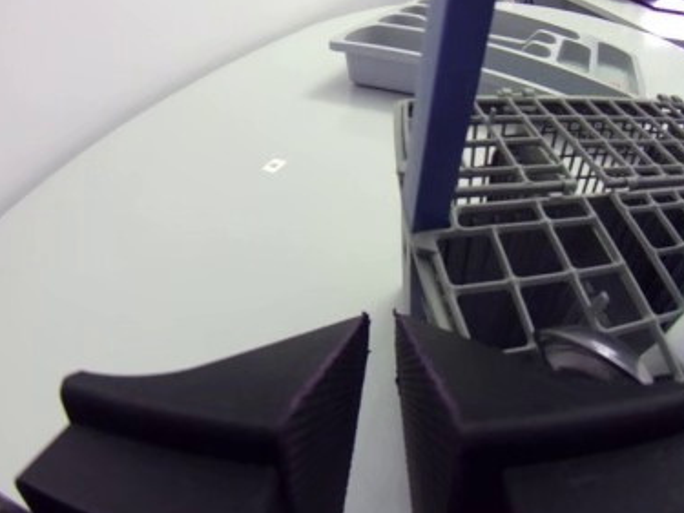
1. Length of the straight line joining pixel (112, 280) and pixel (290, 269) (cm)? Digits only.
14.0
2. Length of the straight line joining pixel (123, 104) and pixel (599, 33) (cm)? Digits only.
82.9
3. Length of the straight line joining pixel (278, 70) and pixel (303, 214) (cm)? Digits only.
31.0
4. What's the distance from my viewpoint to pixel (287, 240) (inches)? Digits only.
11.4
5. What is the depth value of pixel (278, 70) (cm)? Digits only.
51.7
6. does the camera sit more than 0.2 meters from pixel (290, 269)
yes
